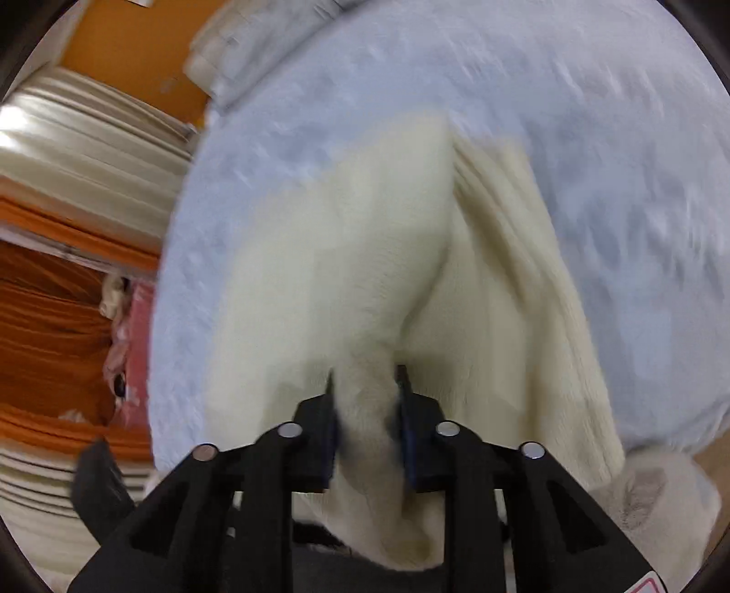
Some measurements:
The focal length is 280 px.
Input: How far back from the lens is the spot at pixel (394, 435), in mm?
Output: 101 mm
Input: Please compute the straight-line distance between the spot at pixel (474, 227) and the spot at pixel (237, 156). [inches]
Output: 24.5 in
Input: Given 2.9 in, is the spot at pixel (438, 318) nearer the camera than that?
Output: nope
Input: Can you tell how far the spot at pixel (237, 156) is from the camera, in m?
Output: 0.555 m
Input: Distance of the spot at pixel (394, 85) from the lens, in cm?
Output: 29.1 cm
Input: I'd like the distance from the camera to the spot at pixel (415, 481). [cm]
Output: 6.7 cm
